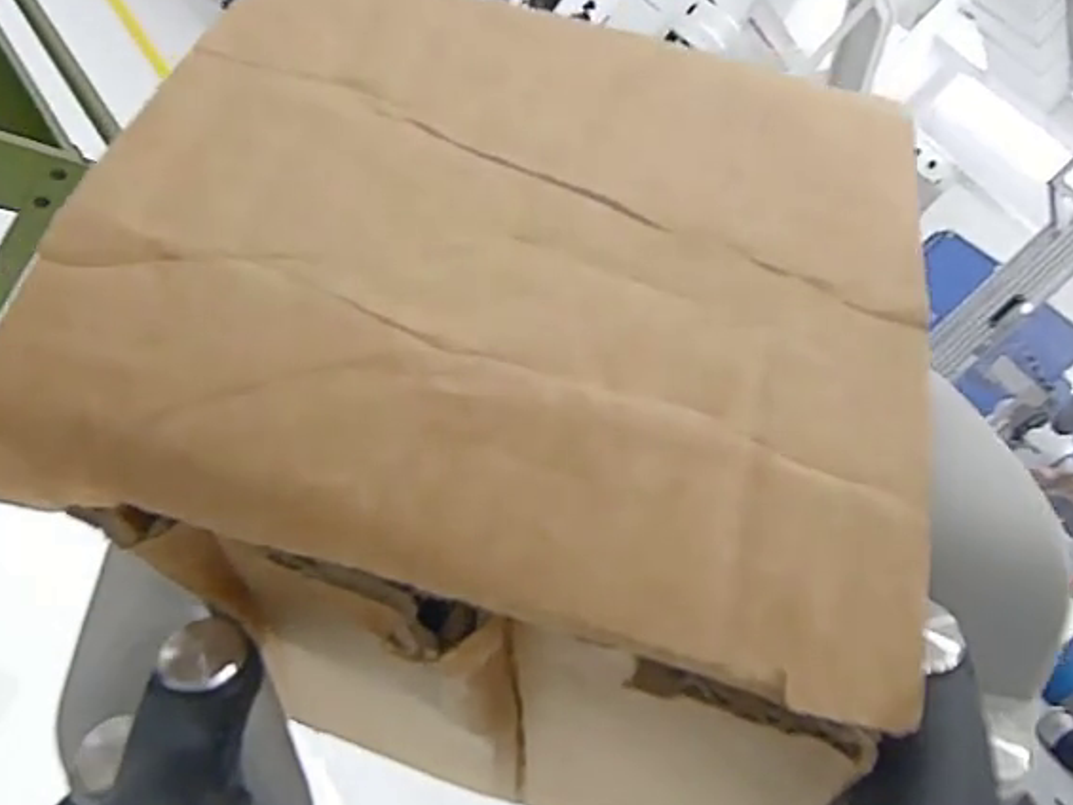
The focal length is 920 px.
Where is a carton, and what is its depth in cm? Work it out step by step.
Location: (502, 397)
Endpoints: (68, 202), (927, 546)
Size in pixels = √((927 − 68)² + (546 − 202)²) = 925 px
Real size ≈ 8.2 cm
Distance from the camera = focal length × real size ÷ size in pixels = 920 × 8.2 ÷ 925 = 8.2 cm
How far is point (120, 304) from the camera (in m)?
0.080
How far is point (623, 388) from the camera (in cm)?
7.9
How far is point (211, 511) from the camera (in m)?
0.073
